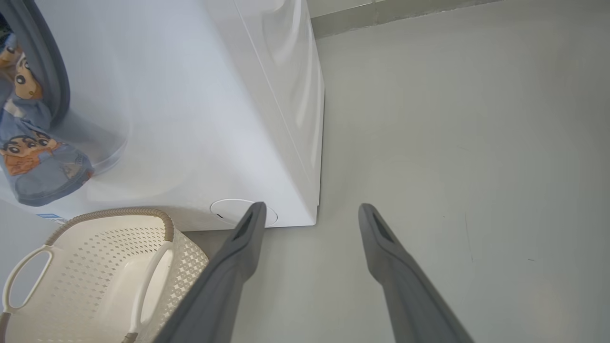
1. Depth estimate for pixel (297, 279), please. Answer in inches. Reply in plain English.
From where the picture was taken, pixel (297, 279) is about 14.7 inches away.
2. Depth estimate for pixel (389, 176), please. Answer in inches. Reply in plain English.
From where the picture was taken, pixel (389, 176) is about 17.1 inches away.
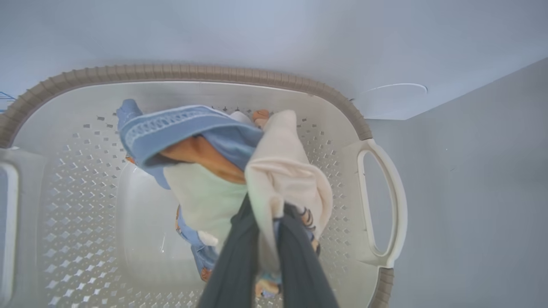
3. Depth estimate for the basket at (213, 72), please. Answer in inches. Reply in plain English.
From where the picture was taken, the basket at (213, 72) is about 6.9 inches away.
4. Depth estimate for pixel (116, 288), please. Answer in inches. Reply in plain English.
From where the picture was taken, pixel (116, 288) is about 9.1 inches away.
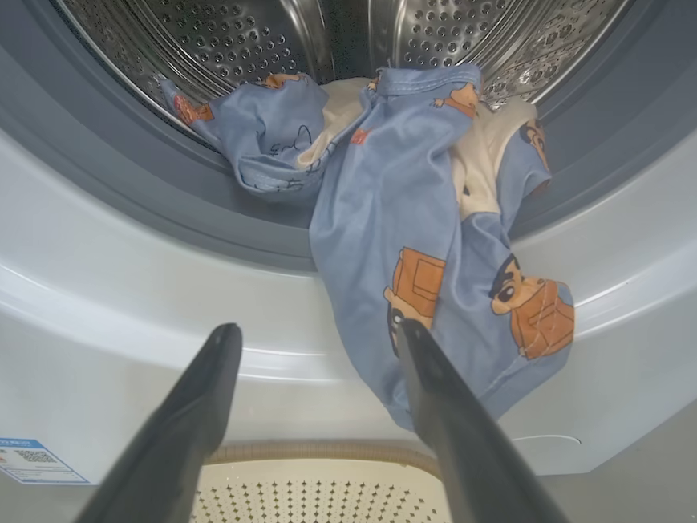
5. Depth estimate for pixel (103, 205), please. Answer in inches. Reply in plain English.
From where the picture was taken, pixel (103, 205) is about 6.8 inches away.
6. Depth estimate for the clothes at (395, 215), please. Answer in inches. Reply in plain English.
From where the picture was taken, the clothes at (395, 215) is about 6.7 inches away.
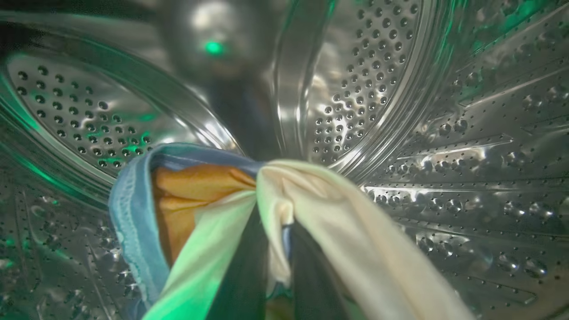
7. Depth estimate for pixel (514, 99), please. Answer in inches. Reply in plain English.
From where the picture was taken, pixel (514, 99) is about 7.0 inches away.
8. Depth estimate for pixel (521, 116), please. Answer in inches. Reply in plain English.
From where the picture was taken, pixel (521, 116) is about 6.8 inches away.
